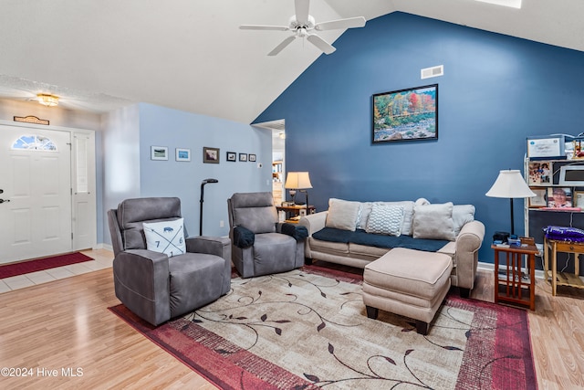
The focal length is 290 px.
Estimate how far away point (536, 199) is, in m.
3.38
